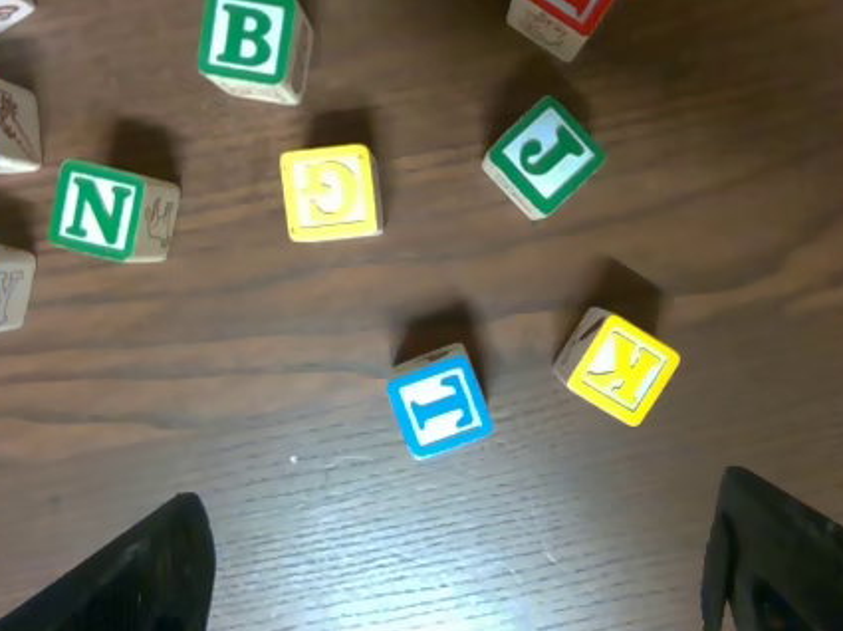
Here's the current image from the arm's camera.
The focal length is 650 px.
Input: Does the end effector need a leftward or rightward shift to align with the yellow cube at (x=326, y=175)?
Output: It's left for the yellow cube at (x=326, y=175).
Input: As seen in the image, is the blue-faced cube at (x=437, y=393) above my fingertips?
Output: Yes.
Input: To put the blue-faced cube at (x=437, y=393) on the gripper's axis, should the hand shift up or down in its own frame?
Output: It's down in the gripper's frame.
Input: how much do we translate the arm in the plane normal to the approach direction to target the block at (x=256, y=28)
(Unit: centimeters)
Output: You'd go 6.4 centimetres left and 6.6 centimetres up.
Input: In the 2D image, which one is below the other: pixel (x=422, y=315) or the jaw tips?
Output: The jaw tips appear below pixel (x=422, y=315) in the 2D image.
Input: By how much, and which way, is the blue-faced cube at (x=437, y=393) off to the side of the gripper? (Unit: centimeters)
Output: 0.4 centimetres left, roughly.
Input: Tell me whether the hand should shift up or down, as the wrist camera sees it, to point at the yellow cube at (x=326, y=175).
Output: The gripper should go up.
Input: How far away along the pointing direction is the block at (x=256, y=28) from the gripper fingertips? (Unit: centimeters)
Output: About 15.9 centimetres along the axis.
